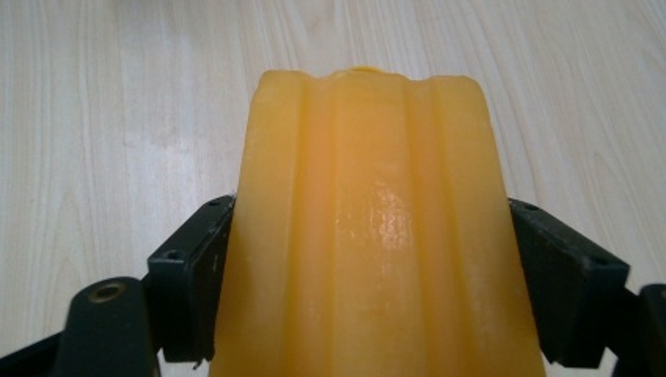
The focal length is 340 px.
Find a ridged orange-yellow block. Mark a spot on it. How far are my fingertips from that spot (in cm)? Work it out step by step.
Where the fingertips would meet: pixel (359, 208), depth ≈ 11.2 cm
Ridged orange-yellow block: pixel (373, 286), depth ≈ 7.2 cm
Forward = object depth - fingertip depth = 7.2 - 11.2 = -4.0 cm
Right of the fingertips ≈ 0.0 cm
Down from the fingertips ≈ 1.4 cm
Straight-line distance = sqrt(forward^2 + right^2 + down^2) = sqrt((-4.0)^2 + 0.0^2 + 1.4^2) = 4.2 cm
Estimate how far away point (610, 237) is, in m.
0.23
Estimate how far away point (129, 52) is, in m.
0.24
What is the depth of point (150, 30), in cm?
24.5
